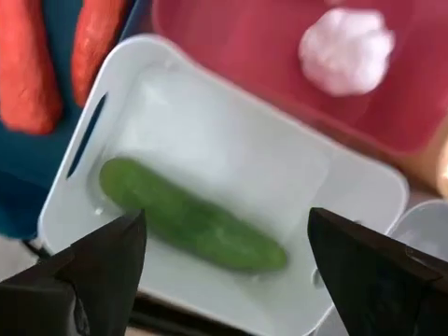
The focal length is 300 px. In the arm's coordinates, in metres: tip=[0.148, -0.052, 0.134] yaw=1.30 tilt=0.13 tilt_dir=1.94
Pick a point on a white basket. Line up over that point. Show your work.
White basket: pixel (206, 121)
Where the gripper would land: (195, 147)
Offset right in the picture ≈ 0.010 m
Offset up in the picture ≈ 0.020 m
Picture right, in the arm's axes = (cos(yaw), sin(yaw)) = (cos(1.30), sin(1.30)) = (0.267, 0.964)
Picture up, in the arm's axes = (-sin(yaw), cos(yaw)) = (-0.964, 0.267)
Move = offset right × picture right + offset up × picture up = 0.010 × (0.267, 0.964) + 0.020 × (-0.964, 0.267) = (-0.017, 0.015) m
New position = tip + move = (0.148, -0.052) + (-0.017, 0.015) = (0.131, -0.037) m
Distance to move = √((-0.017)² + 0.015²) = 0.023 m
Lined up before the move (within 0.02 m)? 0.023 ≥ 0.02, so no
